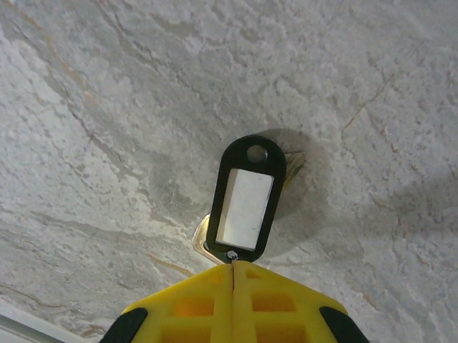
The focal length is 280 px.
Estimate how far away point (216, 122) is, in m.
0.088
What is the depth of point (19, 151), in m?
0.093
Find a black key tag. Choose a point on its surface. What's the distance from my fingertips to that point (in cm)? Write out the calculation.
Where the fingertips would meet: at (233, 277), depth ~ 9.3 cm
Black key tag: at (252, 174), depth ~ 9.1 cm
Ahead = object depth - fingertip depth = 9.1 - 9.3 = -0.2 cm
Right of the fingertips ~ 0.6 cm
Down from the fingertips ~ -3.4 cm
Distance = sqrt(ahead**2 + right**2 + down**2) = sqrt((-0.2)**2 + 0.6**2 + (-3.4)**2) = 3.5 cm
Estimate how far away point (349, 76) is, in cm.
8.2
